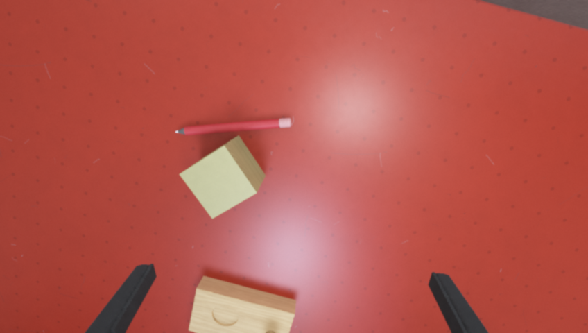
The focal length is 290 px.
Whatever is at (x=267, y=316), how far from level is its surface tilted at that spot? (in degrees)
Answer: 0°.
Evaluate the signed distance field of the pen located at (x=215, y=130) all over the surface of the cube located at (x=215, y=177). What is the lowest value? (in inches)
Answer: 0.2 inches.
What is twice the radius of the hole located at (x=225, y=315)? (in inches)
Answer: 1.2 inches.
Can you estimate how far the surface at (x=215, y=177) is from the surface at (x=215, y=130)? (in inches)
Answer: 2.2 inches.
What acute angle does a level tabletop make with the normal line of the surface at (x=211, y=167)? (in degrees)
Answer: 90°.
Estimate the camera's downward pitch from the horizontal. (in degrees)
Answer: 73°.
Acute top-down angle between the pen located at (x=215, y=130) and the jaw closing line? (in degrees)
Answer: 7°.
